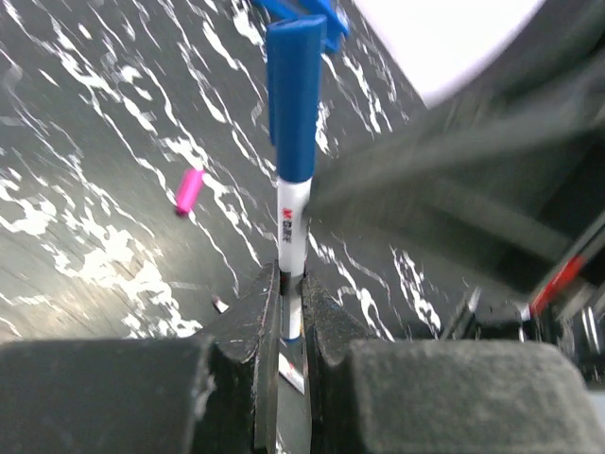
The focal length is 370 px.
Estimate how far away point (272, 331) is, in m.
0.112
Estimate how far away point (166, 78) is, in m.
0.338
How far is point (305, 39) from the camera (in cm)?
7.5
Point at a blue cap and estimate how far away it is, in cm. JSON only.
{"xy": [295, 42], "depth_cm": 7.6}
